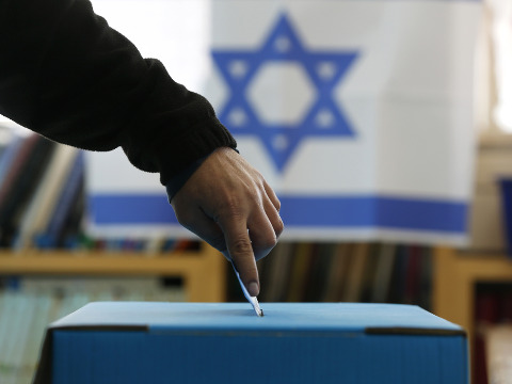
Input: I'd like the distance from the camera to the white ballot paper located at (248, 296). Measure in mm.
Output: About 1013 mm
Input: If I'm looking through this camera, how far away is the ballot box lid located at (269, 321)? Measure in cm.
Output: About 95.4 cm
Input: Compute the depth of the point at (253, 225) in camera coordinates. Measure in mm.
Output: About 1029 mm
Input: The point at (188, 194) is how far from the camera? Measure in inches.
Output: About 40.5 in
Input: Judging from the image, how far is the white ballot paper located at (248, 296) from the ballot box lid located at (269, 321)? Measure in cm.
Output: About 6.4 cm
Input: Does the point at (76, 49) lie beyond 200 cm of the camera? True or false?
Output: False
